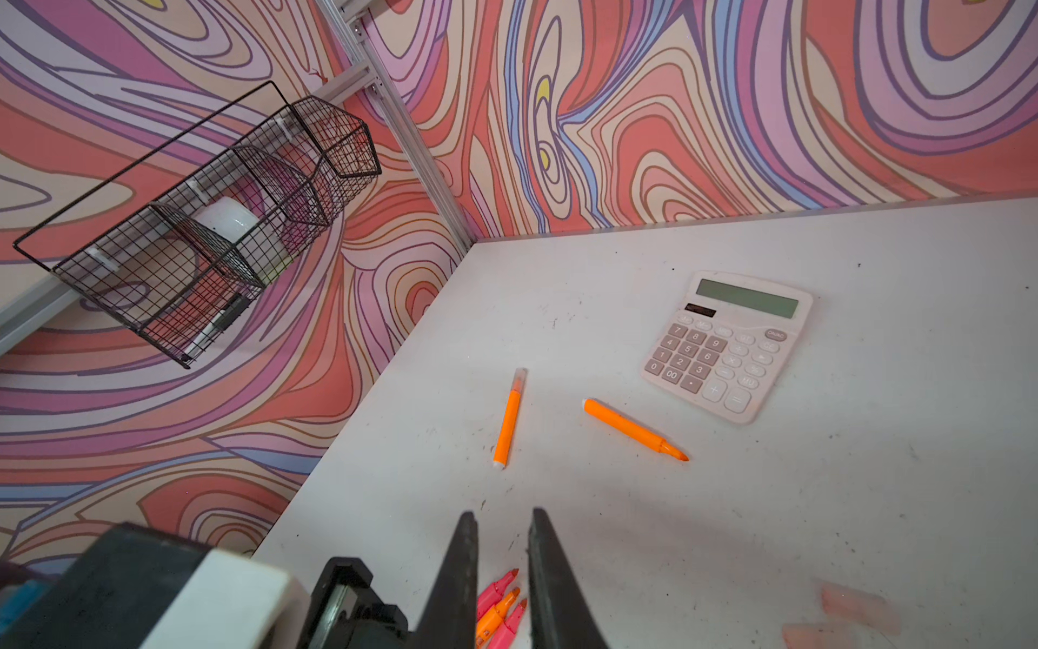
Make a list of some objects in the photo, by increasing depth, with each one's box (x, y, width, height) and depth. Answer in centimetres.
- orange marker: [583, 399, 106, 62]; 36.9 cm
- pink calculator: [642, 271, 171, 153]; 38.8 cm
- orange marker: [493, 368, 34, 101]; 43.4 cm
- black wire basket: [15, 82, 366, 286]; 48.6 cm

